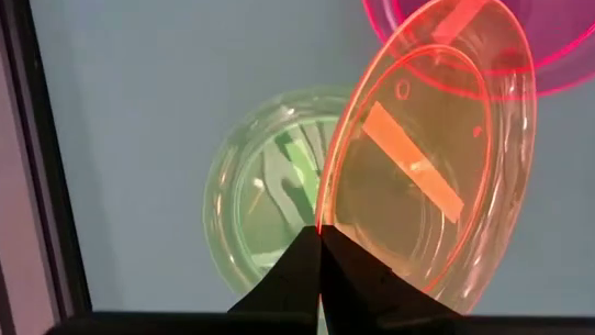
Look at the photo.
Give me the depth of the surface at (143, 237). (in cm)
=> Approximately 25.8 cm.
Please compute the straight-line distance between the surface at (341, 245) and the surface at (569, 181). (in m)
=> Best guess: 0.182 m.
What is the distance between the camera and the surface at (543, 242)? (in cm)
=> The depth is 20.7 cm.
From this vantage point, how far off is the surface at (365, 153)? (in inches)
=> Approximately 4.8 in.
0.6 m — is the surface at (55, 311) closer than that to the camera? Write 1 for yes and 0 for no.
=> 1
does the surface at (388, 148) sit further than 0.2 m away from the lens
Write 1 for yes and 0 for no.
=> 0
